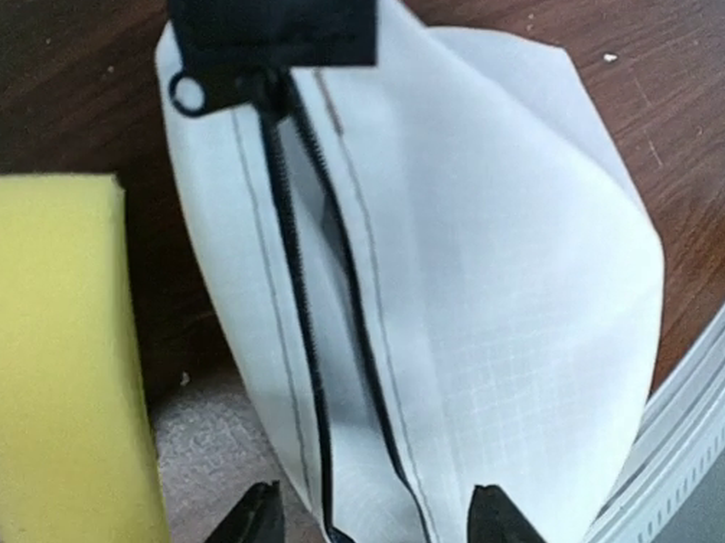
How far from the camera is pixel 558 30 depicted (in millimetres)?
179

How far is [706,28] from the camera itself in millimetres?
233

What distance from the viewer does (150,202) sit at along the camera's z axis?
0.418 ft

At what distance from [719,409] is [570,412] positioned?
0.882ft

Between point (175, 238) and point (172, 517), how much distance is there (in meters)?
0.093

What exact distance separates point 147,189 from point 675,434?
320mm

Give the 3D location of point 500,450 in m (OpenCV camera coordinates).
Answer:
(0.037, 0.048, 0.122)

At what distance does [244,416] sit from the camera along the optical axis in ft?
0.480

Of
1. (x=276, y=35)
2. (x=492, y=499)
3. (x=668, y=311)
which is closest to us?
(x=276, y=35)

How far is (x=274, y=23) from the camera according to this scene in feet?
0.198

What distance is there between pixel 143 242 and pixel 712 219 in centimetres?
30.6

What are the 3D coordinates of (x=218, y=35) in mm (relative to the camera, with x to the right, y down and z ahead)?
(-21, -33, 61)

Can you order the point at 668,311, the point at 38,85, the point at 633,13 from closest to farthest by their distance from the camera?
1. the point at 38,85
2. the point at 633,13
3. the point at 668,311

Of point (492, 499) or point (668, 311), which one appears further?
point (668, 311)

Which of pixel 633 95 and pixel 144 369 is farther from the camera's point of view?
pixel 633 95

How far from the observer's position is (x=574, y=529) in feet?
0.413

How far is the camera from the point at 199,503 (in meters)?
0.143

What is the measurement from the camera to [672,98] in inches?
8.60

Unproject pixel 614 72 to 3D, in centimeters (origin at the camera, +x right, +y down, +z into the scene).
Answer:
(12.0, -9.4, 19.6)

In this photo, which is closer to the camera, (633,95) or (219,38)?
(219,38)

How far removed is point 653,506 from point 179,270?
1.047 feet

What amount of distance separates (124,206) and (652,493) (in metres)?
0.330

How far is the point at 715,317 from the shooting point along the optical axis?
0.264 meters
